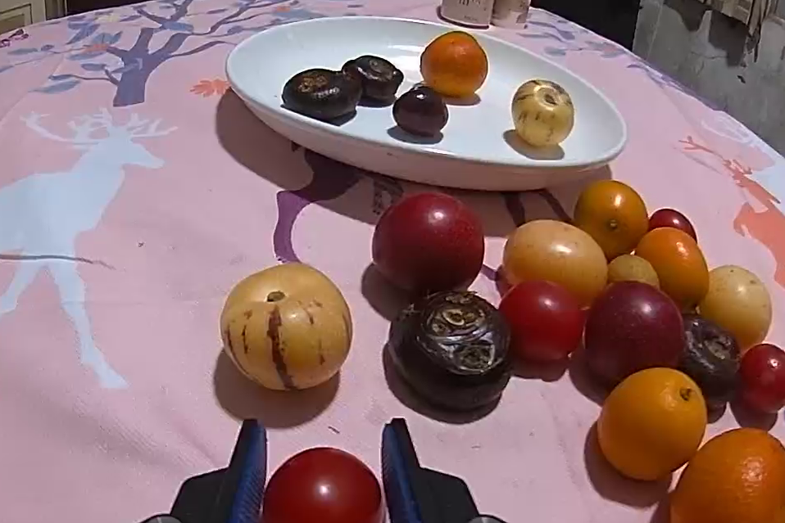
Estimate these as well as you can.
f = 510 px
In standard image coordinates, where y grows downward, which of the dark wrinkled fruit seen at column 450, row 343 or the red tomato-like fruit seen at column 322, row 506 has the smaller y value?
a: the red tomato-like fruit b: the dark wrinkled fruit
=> b: the dark wrinkled fruit
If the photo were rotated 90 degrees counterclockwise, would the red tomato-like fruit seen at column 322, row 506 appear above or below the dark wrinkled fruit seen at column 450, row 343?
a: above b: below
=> b: below
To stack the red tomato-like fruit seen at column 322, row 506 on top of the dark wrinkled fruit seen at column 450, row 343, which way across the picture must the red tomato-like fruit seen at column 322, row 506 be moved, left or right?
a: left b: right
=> b: right
